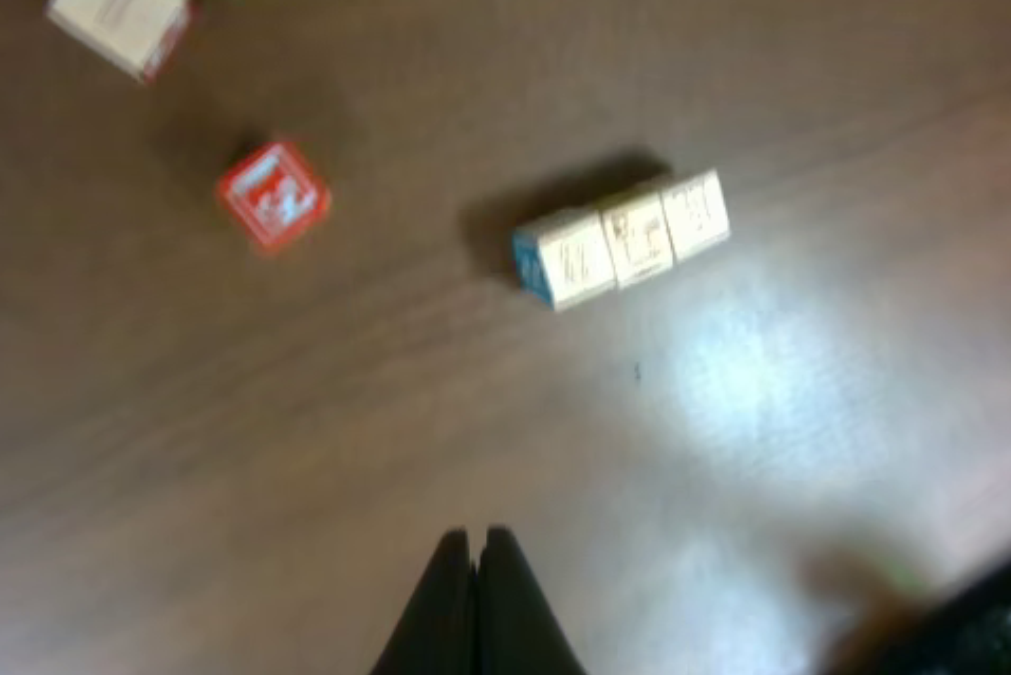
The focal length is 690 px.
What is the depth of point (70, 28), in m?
0.221
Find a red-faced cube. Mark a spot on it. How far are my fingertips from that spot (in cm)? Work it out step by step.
Where the fingertips would meet: at (477, 564), depth ≈ 9.5 cm
Red-faced cube: at (273, 191), depth ≈ 24.6 cm
Forward = object depth − fingertip depth = 24.6 − 9.5 = 15.1 cm
Right of the fingertips ≈ -7.4 cm
Down from the fingertips ≈ -8.0 cm
Distance = √(forward² + right² + down²) = √(15.1² + (-7.4)² + (-8.0)²) = 18.6 cm
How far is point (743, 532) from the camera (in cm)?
39.6
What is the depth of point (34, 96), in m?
0.242
